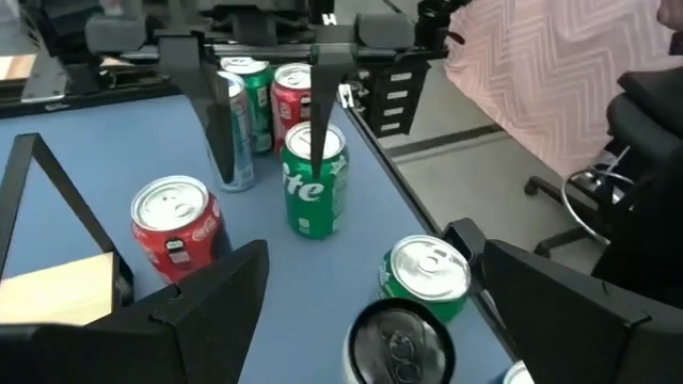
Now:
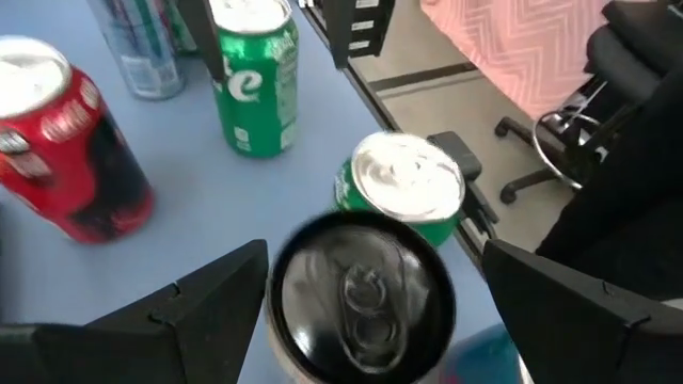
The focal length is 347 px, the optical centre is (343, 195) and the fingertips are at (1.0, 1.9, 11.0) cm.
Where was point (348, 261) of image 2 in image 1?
[391, 331]
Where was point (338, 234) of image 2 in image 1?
[385, 314]
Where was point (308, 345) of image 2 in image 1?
[371, 381]
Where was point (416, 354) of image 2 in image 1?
out of view
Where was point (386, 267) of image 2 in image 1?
[414, 333]
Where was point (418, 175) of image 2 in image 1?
[437, 268]
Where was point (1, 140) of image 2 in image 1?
[169, 243]
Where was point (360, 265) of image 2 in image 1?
[398, 332]
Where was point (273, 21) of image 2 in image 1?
[333, 150]
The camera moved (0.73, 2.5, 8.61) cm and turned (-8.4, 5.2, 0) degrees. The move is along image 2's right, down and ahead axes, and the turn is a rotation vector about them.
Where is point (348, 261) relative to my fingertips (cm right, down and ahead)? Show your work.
Same point in image 1: (391, 331)
Lens distortion: small, but there's too little parallax to triangulate reliably
Estimated depth ≈ 10.9 cm
Right of the camera = (x - centre x) · depth / focal length = (348 - 343) · 10.9 / 347 = 0.2 cm
Down from the camera = (y - centre y) · depth / focal length = (261 - 195) · 10.9 / 347 = 2.1 cm
From the fingertips = (right, down, depth) - fingertips = (0.2, 2.1, 10.9) - (1.0, 1.9, 11.0) = (-0.8, 0.2, -0.1) cm
Is that point where the fingertips would close? yes
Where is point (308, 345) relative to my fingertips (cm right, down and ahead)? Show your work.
Same point in image 1: (371, 381)
Lens distortion: small
Corrected for the turn = (371, 381) rotated by (8.4, -5.2, 0) degrees = (339, 319)
Parallax in x = 339 - 308 = 31 px
Pixels from centre = 339 - 343 = -4 px
Depth = (focal length · move right - pixels from centre · move ahead) / parallax = (347 · 0.73 - (-4) · 8.61) / 31 = (253.31 - (-34.44)) / 31 = 287.75 / 31 = 9.3 cm
Right of the camera = (x - centre x) · depth / focal length = (308 - 343) · 9.3 / 347 = -0.9 cm
Down from the camera = (y - centre y) · depth / focal length = (345 - 195) · 9.3 / 347 = 4.0 cm
From the fingertips = (right, down, depth) - fingertips = (-0.9, 4.0, 9.3) - (1.0, 1.9, 11.0) = (-1.9, 2.1, -1.7) cm
Is that point where the fingertips would close? maybe
